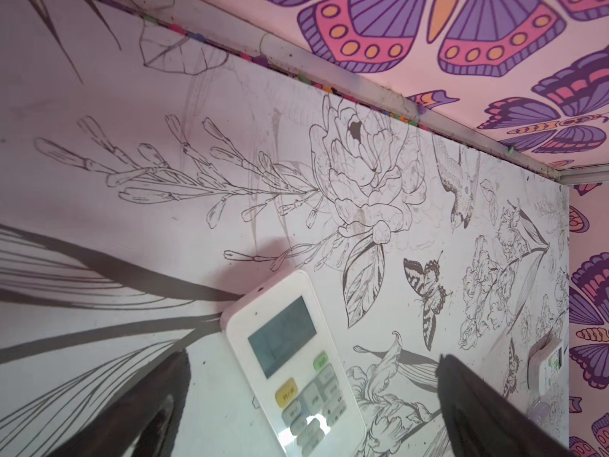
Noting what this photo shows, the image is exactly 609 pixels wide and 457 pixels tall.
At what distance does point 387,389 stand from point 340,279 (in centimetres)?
11.0

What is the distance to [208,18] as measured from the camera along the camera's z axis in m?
0.144

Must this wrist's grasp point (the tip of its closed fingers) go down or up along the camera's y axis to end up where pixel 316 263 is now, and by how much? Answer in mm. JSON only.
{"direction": "up", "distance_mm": 27}

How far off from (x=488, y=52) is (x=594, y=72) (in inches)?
4.77

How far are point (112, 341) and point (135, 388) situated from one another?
5.2 centimetres

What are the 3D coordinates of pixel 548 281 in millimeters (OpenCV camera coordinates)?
(480, 97, 493)

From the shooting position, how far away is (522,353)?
41.2 cm

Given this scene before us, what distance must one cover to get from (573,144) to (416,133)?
0.389m

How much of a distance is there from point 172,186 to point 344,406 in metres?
0.166

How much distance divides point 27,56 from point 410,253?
10.30 inches

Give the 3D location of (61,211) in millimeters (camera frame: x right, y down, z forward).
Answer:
(-98, -6, 107)

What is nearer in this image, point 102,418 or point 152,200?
point 102,418

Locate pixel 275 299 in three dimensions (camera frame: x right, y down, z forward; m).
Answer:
(-0.016, 0.036, 0.143)

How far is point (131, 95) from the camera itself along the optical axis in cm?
11.8

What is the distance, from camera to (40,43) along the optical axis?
0.102 metres

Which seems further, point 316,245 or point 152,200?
point 316,245

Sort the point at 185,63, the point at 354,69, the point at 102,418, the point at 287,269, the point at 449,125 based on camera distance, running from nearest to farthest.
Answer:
the point at 102,418, the point at 185,63, the point at 287,269, the point at 354,69, the point at 449,125

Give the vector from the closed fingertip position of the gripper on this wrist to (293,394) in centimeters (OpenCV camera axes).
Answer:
(-0.8, 4.1, 5.6)

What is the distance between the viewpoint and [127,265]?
119 mm

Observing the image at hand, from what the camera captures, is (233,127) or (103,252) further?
(233,127)

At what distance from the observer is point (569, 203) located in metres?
0.620

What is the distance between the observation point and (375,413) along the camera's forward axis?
0.706 ft

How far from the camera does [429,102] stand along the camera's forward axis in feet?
0.895

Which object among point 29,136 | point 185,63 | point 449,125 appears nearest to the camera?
point 29,136

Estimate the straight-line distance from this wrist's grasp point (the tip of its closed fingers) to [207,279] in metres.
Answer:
0.073

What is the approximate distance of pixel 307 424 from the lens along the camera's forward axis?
158 millimetres

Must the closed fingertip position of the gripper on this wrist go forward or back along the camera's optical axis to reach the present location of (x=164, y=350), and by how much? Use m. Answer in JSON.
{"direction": "forward", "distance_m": 0.033}
